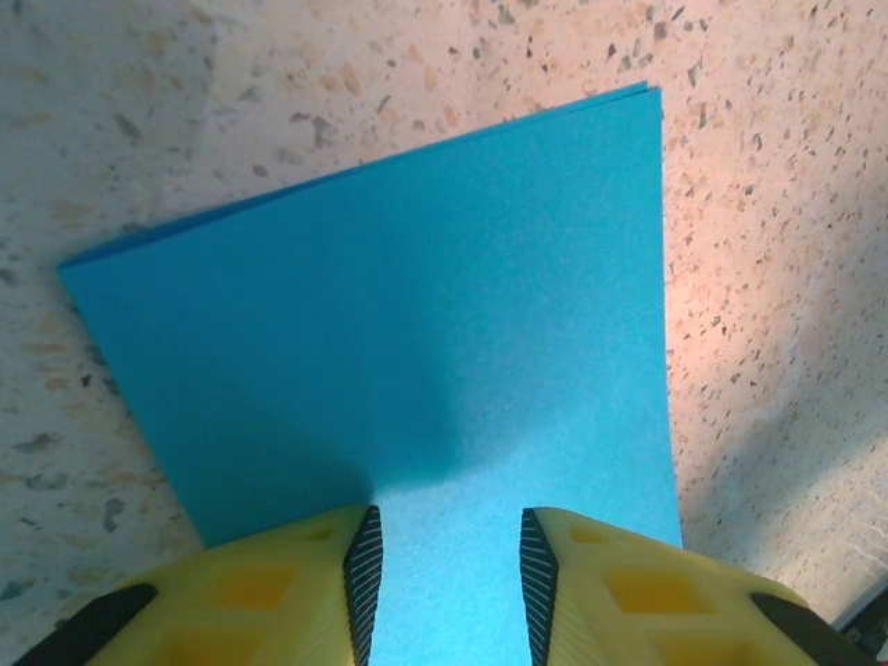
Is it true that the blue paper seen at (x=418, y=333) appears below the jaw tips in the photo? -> No.
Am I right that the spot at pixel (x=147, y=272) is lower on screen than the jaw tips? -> No.
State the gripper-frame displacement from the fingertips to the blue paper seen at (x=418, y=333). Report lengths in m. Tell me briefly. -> Move 0.005 meters left, 0.034 meters up and 0.007 meters forward.
